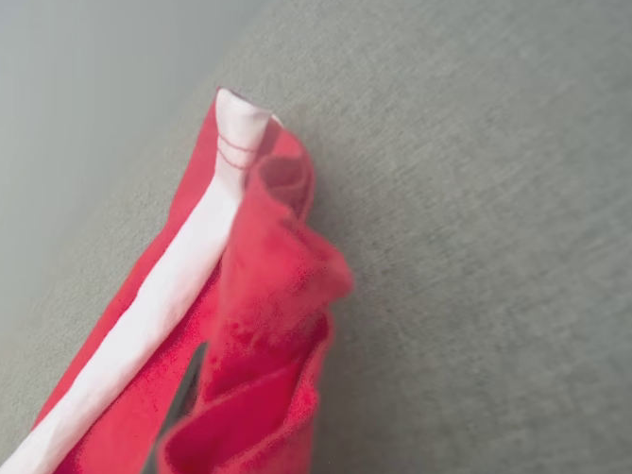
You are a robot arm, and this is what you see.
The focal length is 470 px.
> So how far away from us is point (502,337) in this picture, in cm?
~8.7 cm
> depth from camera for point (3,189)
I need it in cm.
~58.3 cm
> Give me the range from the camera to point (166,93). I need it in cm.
~55.9 cm
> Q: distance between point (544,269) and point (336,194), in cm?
~5.6 cm
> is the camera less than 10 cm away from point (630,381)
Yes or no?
yes
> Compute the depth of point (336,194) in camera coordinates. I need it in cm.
~12.9 cm
